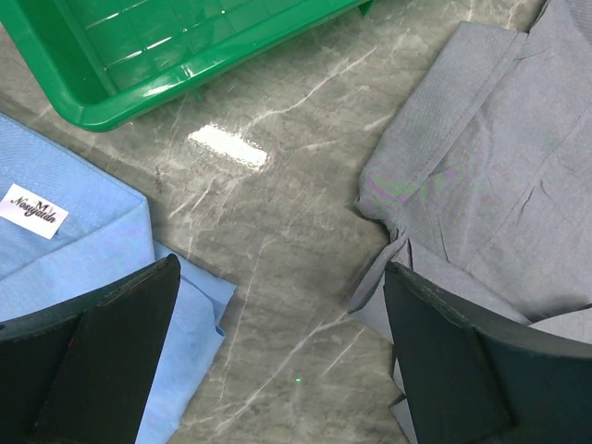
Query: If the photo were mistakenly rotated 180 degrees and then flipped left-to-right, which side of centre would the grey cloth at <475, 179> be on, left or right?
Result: right
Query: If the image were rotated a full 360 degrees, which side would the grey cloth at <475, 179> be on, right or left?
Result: right
